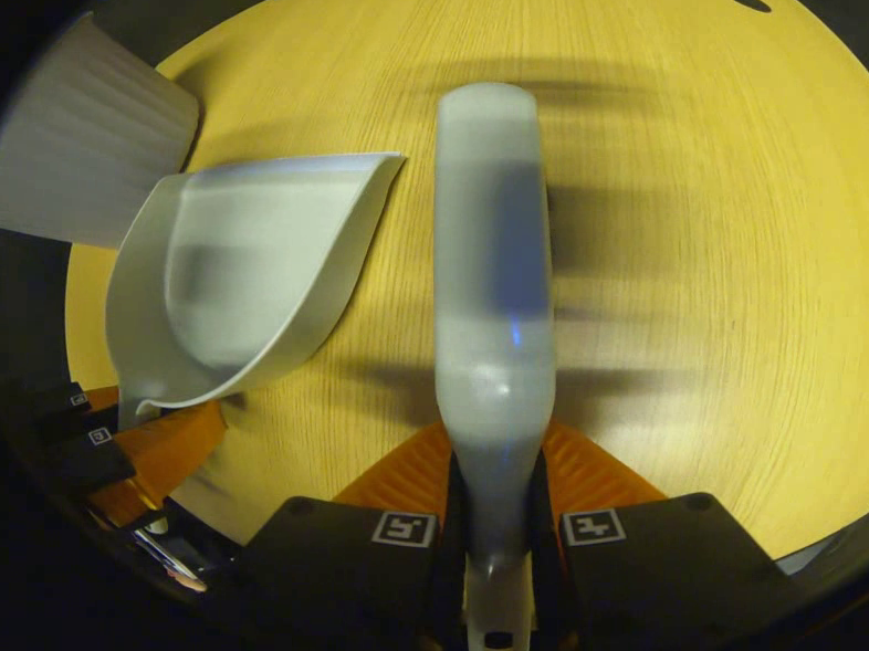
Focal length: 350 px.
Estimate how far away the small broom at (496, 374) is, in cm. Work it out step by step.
Physical span ≈ 3.6 cm
Opposite edges: (436, 374), (555, 374)
Span in pixels = 555 - 436 = 119 px
Distance = focal length * physical span / span in pixels = 350 * 3.6 / 119 = 10.6 cm
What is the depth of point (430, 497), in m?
0.08
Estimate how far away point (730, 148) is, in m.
0.15
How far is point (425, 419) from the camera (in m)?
0.16
